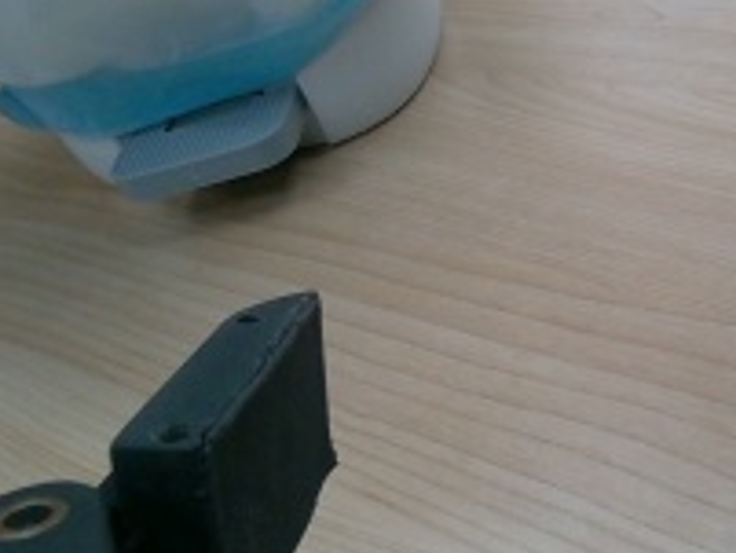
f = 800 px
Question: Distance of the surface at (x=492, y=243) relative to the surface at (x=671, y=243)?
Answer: Going straight from the surface at (x=671, y=243) to the surface at (x=492, y=243) covers 0.056 m.

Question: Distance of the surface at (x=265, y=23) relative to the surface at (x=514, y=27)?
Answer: Going straight from the surface at (x=514, y=27) to the surface at (x=265, y=23) covers 0.119 m.

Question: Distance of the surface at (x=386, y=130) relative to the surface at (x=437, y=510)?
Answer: Going straight from the surface at (x=437, y=510) to the surface at (x=386, y=130) covers 0.173 m.

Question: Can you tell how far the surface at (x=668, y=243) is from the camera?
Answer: From the viewpoint of this photo, the surface at (x=668, y=243) is 0.221 m away.

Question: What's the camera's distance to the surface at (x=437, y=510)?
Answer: The range from the camera to the surface at (x=437, y=510) is 0.188 m.

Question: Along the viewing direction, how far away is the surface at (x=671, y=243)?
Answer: The surface at (x=671, y=243) appears at a camera distance of 0.220 m.

